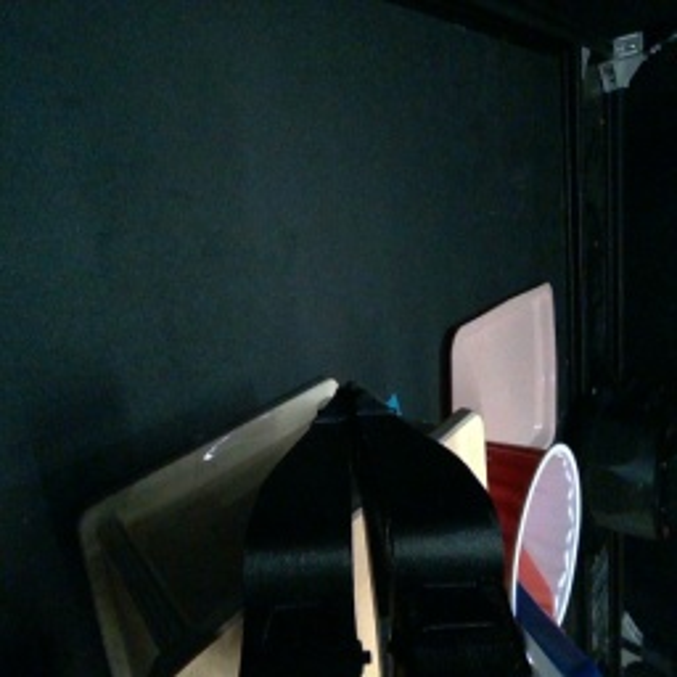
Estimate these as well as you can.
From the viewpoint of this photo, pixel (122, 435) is 169 mm away.
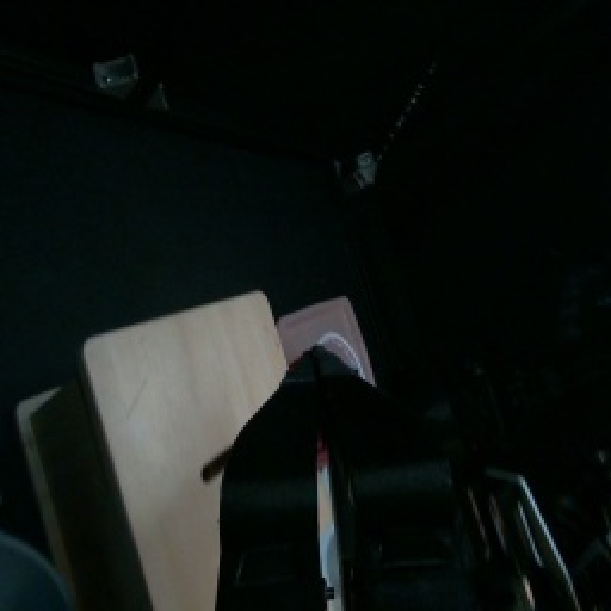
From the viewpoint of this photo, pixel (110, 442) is 169 mm away.
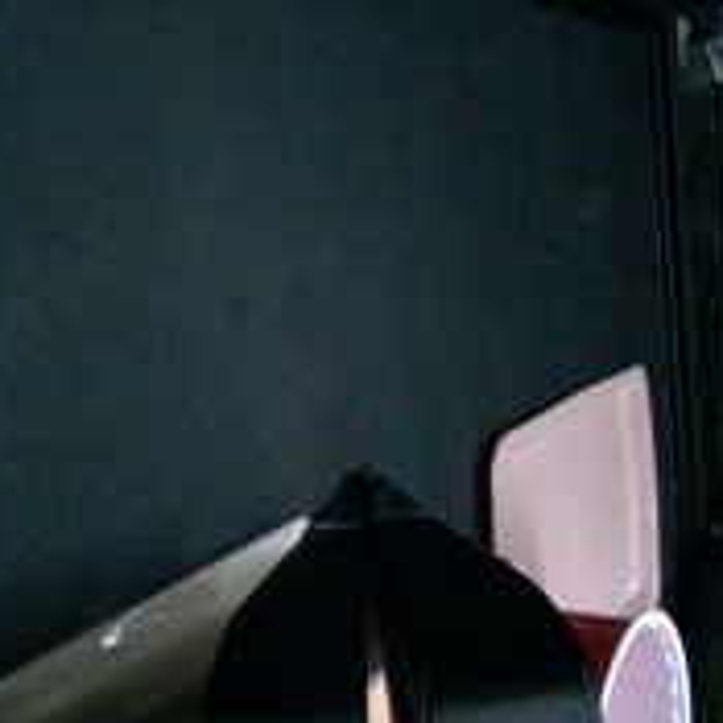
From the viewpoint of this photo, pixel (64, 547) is 183 mm away.
